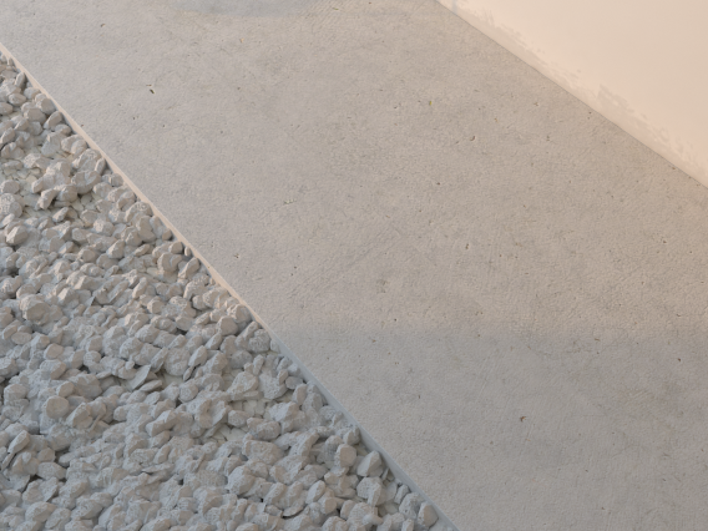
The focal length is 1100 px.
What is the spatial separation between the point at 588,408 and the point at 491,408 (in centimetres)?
19

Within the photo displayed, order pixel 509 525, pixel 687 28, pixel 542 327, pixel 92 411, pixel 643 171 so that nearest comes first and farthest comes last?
pixel 509 525 → pixel 92 411 → pixel 542 327 → pixel 687 28 → pixel 643 171

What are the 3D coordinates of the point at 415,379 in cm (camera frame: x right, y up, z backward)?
(12, -23, -222)

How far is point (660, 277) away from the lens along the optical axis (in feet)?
7.98

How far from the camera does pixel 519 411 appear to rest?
7.10ft

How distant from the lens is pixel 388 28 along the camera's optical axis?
3085 millimetres

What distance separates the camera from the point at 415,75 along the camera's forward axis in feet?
9.63

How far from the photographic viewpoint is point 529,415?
216 cm

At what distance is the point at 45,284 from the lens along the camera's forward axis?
2423 millimetres

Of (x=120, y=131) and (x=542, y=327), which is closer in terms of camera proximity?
(x=542, y=327)

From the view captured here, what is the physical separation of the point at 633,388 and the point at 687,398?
0.34 ft

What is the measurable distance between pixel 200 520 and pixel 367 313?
0.59 meters

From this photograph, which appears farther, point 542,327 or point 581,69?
point 581,69

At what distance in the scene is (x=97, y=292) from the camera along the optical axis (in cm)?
240

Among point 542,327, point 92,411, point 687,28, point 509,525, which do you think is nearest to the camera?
point 509,525

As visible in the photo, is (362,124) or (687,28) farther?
(362,124)

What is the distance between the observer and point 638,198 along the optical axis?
8.57ft

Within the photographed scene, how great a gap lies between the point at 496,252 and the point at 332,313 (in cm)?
41

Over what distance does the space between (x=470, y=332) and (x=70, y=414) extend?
836mm

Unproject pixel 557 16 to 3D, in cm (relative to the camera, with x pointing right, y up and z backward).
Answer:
(51, 62, -281)

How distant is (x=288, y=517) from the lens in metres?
2.03

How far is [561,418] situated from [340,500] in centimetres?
47

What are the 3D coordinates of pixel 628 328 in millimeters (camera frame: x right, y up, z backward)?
(577, -134, -2326)
